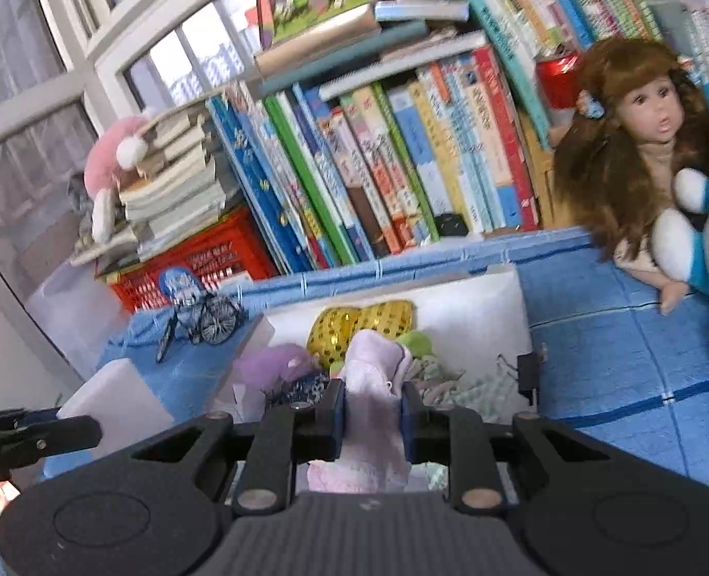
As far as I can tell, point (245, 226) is 51.2 cm from the camera.
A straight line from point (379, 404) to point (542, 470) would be 7.0 cm long.
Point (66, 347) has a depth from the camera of 55.4 cm.
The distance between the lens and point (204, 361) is 48.7 cm.
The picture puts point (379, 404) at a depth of 12.4 cm.
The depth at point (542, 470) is 6.0 cm.
